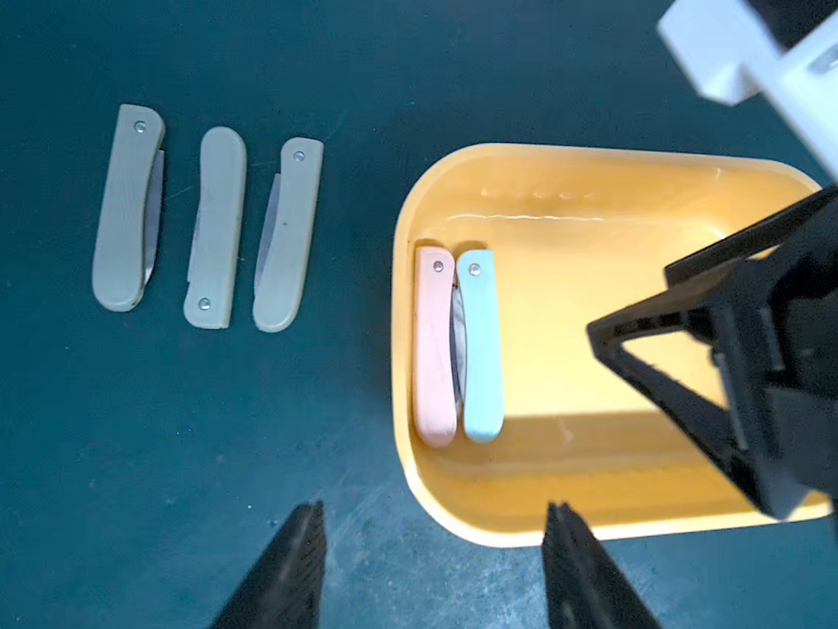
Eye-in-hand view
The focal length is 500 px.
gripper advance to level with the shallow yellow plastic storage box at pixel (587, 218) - 8.4 inches
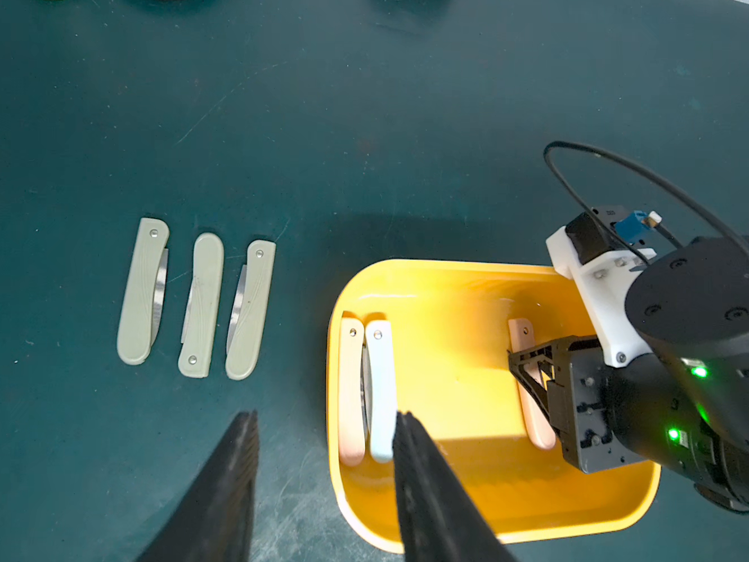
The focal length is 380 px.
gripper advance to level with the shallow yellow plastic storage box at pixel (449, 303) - 7.8 inches
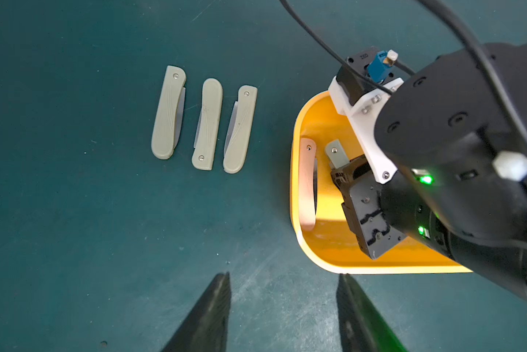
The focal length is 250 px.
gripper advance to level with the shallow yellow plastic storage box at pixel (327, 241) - 5.4 inches
